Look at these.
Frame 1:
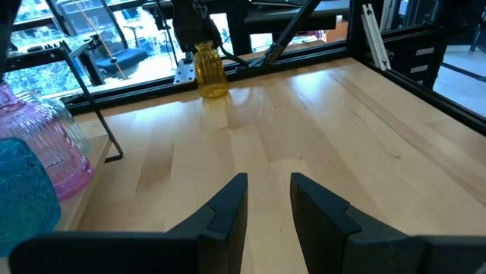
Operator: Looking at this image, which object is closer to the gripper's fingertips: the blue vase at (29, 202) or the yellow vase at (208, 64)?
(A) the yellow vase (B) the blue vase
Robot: (B)
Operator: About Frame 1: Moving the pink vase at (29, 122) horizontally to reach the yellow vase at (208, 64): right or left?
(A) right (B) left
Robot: (A)
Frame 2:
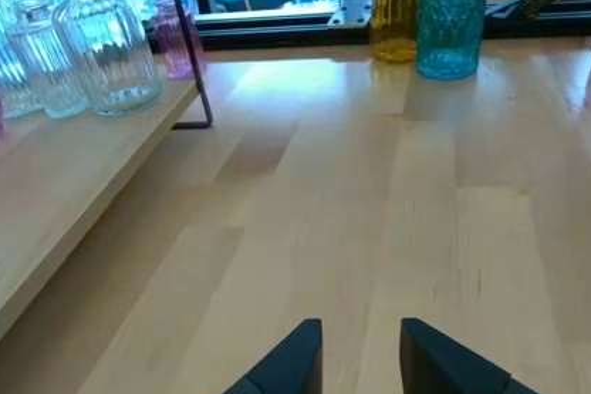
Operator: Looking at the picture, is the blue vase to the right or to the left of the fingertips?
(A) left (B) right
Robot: (B)
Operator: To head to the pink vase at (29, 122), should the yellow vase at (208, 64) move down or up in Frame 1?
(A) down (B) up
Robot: (A)
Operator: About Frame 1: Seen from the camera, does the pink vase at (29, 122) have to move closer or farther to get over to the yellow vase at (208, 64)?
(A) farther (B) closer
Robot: (A)
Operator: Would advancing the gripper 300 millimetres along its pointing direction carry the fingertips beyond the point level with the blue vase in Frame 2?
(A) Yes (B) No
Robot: (B)
